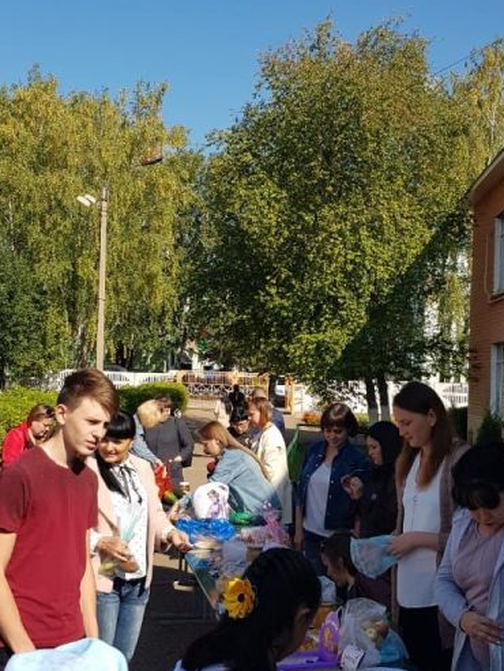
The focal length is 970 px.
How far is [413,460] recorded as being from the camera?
5.15 m

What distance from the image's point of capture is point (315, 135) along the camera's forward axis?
22551 mm

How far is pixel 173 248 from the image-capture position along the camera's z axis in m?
36.5

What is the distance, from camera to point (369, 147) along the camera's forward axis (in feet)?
73.4

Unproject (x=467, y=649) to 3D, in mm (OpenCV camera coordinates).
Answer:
(882, 1286, 3985)

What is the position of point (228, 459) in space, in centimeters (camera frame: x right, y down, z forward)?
(-19, 99, 774)

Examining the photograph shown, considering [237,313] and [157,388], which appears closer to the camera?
[237,313]

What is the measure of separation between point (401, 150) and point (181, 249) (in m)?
14.6

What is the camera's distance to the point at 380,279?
22723 mm

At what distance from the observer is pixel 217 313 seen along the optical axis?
24.9 meters

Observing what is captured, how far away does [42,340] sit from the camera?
29.5 m

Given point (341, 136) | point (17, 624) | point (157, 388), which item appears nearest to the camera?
point (17, 624)

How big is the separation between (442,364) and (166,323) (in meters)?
20.3

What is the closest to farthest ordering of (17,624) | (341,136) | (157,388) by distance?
(17,624), (341,136), (157,388)

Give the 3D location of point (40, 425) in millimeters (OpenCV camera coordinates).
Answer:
(-1868, 792, 8543)

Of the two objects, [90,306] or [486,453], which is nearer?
[486,453]

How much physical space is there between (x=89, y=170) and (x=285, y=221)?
48.3 ft

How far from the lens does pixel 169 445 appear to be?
10830 mm

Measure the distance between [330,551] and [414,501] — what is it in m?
1.50

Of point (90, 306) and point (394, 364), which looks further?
point (90, 306)

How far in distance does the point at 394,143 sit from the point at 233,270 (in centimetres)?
502

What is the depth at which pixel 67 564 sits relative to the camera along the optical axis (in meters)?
3.84

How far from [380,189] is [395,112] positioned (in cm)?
184
